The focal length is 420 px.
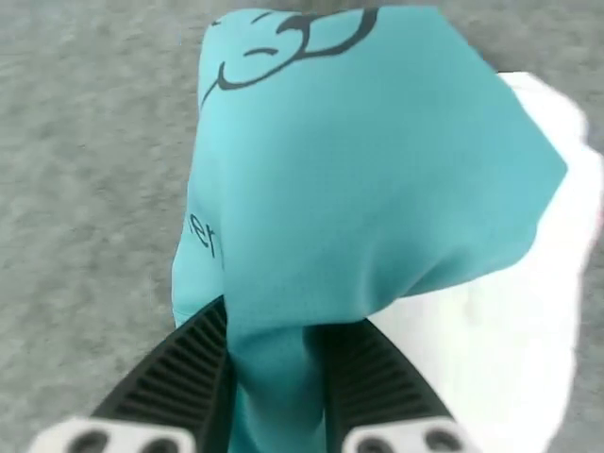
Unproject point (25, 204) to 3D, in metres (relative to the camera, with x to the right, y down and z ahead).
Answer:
(-0.186, -0.015, 0.278)

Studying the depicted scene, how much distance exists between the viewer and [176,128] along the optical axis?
0.898 feet

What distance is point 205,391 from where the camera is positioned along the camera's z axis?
0.292ft

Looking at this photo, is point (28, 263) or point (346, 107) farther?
point (28, 263)

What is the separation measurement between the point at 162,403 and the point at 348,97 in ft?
0.251

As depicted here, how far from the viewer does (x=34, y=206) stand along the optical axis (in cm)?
27.7

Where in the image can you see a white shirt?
[511, 359]

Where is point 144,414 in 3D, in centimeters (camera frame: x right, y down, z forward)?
(-3.1, 3.5, 7.9)

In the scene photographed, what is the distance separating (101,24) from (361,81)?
0.261m

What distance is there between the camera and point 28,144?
28.2cm

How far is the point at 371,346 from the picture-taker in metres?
0.102

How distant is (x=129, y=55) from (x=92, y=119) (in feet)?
0.161

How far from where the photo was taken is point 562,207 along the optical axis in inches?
8.90

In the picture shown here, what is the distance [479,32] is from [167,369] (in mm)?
265

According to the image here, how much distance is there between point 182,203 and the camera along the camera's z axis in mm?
269

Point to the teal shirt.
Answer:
[360, 161]

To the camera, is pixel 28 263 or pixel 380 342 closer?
pixel 380 342

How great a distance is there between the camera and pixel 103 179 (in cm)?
27.5
